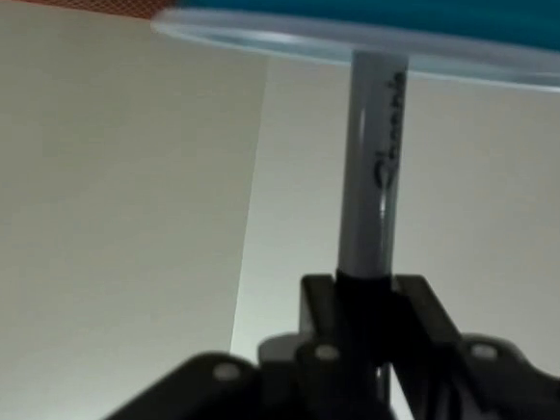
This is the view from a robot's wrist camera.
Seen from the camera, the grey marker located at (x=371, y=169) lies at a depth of 15.1 cm.
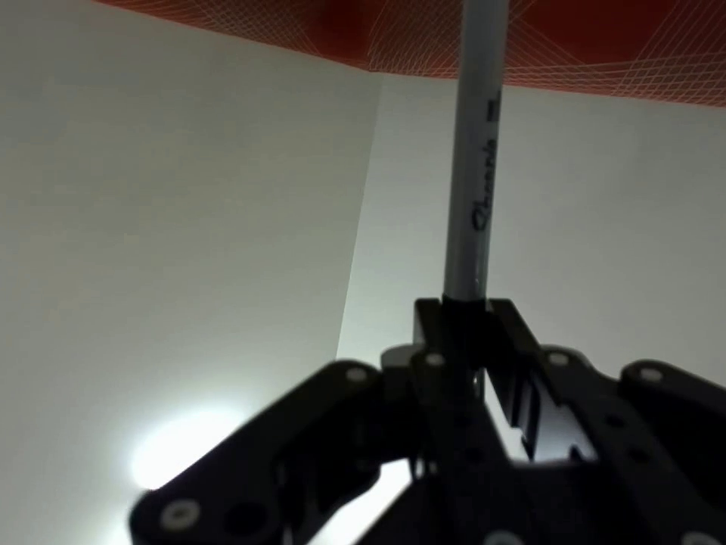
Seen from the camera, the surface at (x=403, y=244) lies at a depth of 159.3 cm.
